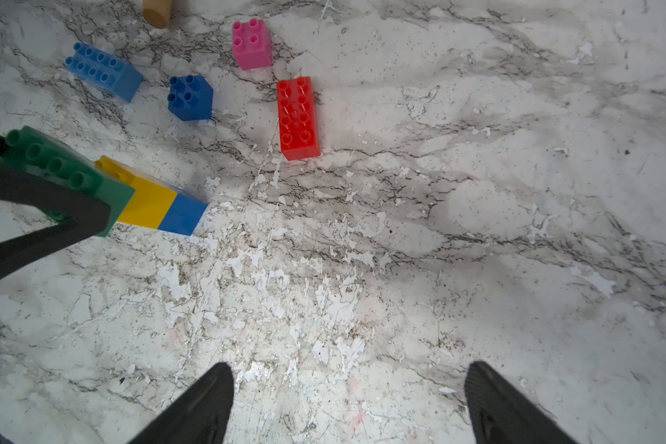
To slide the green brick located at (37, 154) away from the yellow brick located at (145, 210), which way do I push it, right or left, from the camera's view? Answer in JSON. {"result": "left"}
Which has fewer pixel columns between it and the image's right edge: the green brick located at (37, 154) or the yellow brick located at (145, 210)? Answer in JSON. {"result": "the yellow brick"}
